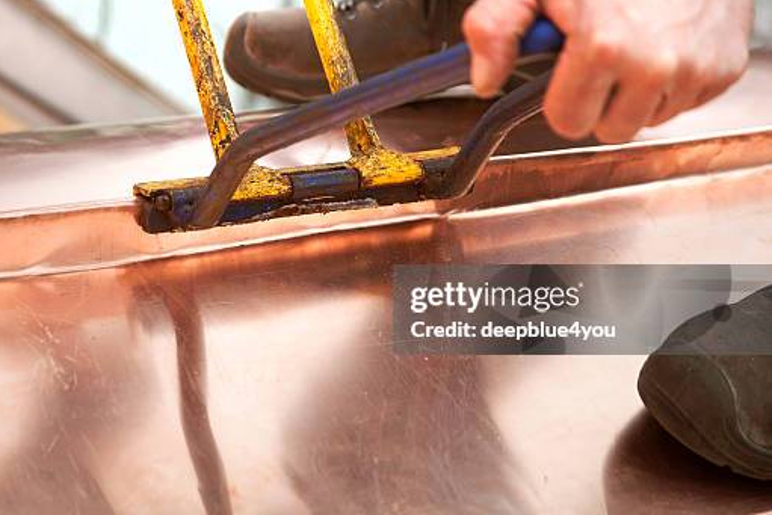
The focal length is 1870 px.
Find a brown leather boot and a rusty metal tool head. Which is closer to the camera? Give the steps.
Brown leather boot: at (366, 30), depth ~ 164.8 cm
Rusty metal tool head: at (346, 177), depth ~ 127.3 cm
Depths: 127.3 < 164.8
Closer to the camera: rusty metal tool head
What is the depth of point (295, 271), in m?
1.33
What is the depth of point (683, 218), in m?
1.42
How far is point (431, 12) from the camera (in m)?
1.62
